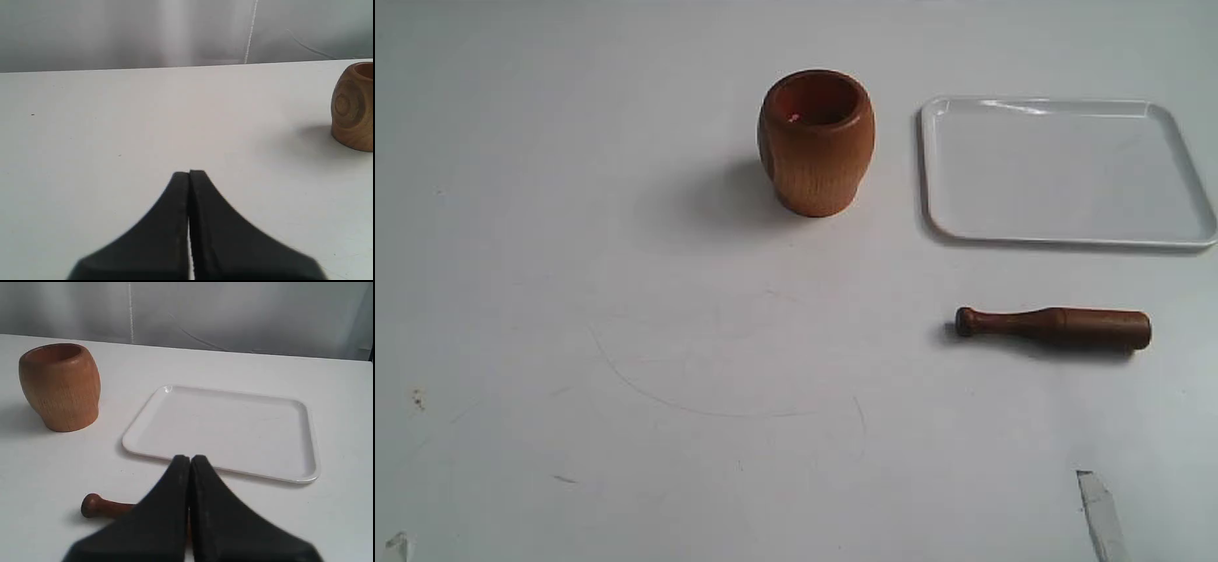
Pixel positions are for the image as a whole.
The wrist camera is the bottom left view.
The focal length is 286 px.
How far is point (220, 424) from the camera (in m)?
0.46
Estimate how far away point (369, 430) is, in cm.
44.6
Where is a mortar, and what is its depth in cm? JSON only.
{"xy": [59, 388], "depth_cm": 38.7}
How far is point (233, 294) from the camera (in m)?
0.73
